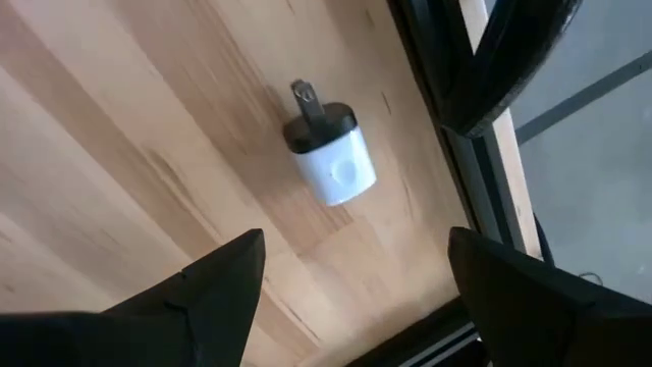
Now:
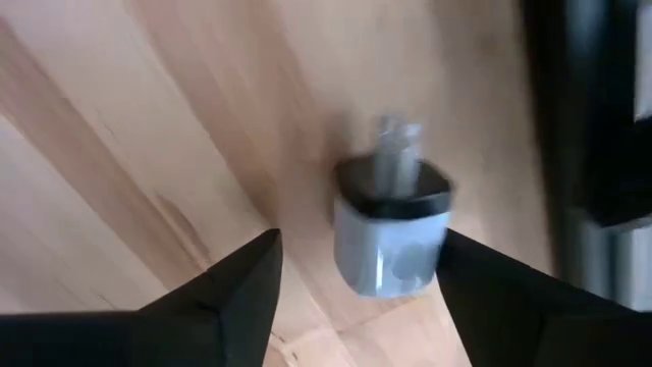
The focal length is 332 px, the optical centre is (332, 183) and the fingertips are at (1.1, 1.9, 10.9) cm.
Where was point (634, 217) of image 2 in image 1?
[479, 119]
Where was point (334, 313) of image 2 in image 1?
[292, 238]
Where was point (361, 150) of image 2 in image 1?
[294, 112]
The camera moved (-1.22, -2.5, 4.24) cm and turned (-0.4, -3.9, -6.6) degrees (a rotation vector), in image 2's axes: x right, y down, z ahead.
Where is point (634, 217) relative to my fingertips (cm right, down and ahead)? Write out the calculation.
In image 1: (479, 119)
Lens distortion: small
Corrected for the turn = (479, 119) rotated by (0.4, 3.9, 6.6) degrees = (514, 134)
Shift in x = 514 − 634 = -120 px
Pixels from centre = 514 − 332 = 182 px
Depth = (focal length × move right − pixels from centre × move ahead) ÷ shift = (332 × (-1.22) − 182 × 4.24) ÷ (-120) = (-405.04 − 771.68) ÷ (-120) = -1176.72 ÷ (-120) = 9.8 cm
Right of the camera ≈ 9.1 cm
Down from the camera ≈ 1.0 cm
From the fingertips = (right, down, depth) − fingertips = (9.1, 1.0, 9.8) − (1.1, 1.9, 10.9) = (8.0, -0.9, -1.1) cm
Would closing now pinch that exact spot? no
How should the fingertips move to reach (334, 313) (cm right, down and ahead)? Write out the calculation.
In image 1: (292, 238)
Lens distortion: small
Corrected for the turn = (292, 238) rotated by (0.4, 3.9, 6.6) degrees = (309, 232)
Shift in y = 232 − 313 = -81 px
Pixels from centre = 232 − 183 = 49 px
Depth = (focal length × move down − pixels from centre × move ahead) ÷ shift = (332 × (-2.5) − 49 × 4.24) ÷ (-81) = (-830 − 207.76) ÷ (-81) = -1037.76 ÷ (-81) = 12.8 cm
Right of the camera = (x − centre x) × depth ÷ focal length = (334 − 332) × 12.8 ÷ 332 = 0.1 cm
Down from the camera = (y − centre y) × depth ÷ focal length = (313 − 183) × 12.8 ÷ 332 = 5.0 cm
From the fingertips = (right, down, depth) − fingertips = (0.1, 5.0, 12.8) − (1.1, 1.9, 10.9) = (-1.0, 3.1, 1.9) cm
Would closing now pinch that exact spot? no
